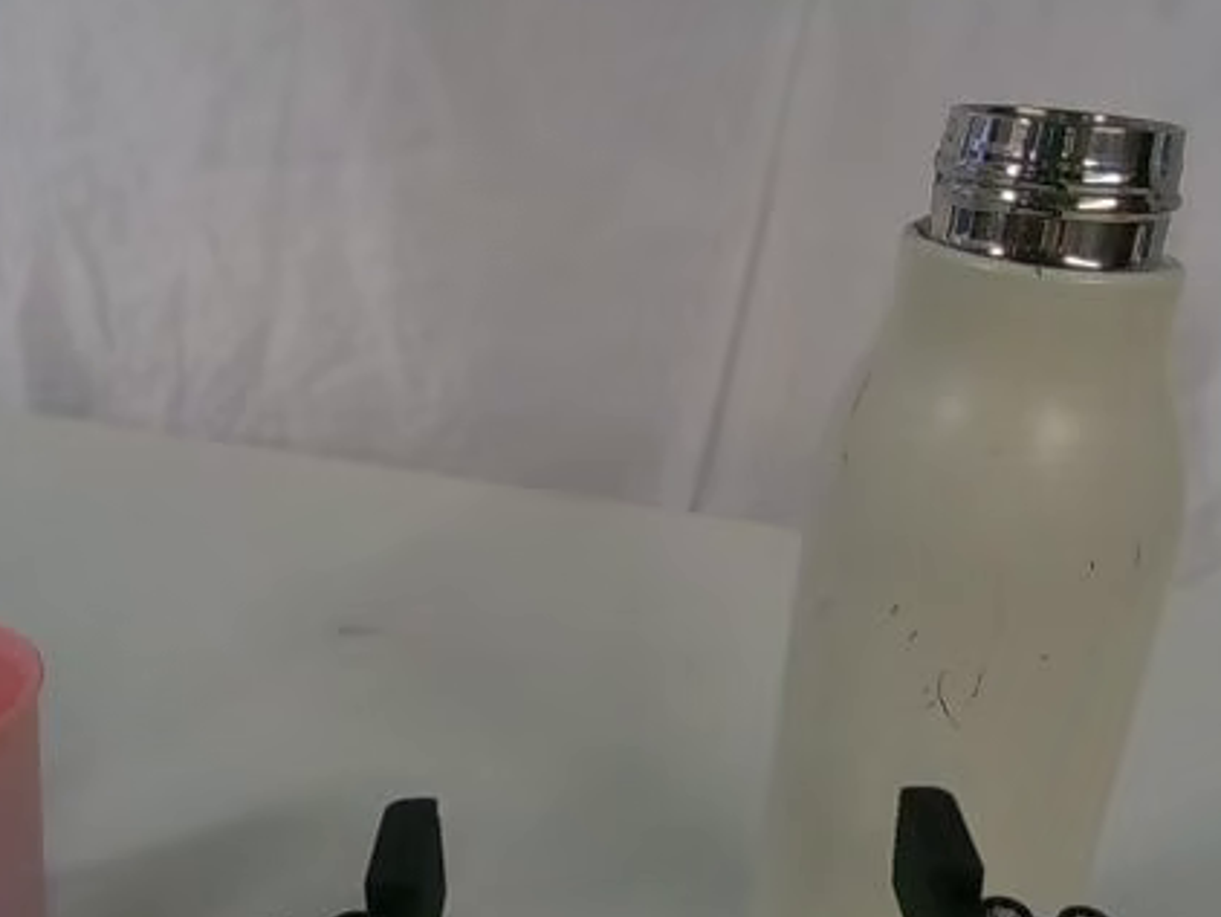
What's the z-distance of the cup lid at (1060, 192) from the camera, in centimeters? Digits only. 17.5
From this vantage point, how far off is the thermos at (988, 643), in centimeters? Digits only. 19.4
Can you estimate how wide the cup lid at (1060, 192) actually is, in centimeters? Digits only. 2.4
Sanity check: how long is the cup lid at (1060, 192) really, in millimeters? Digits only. 38
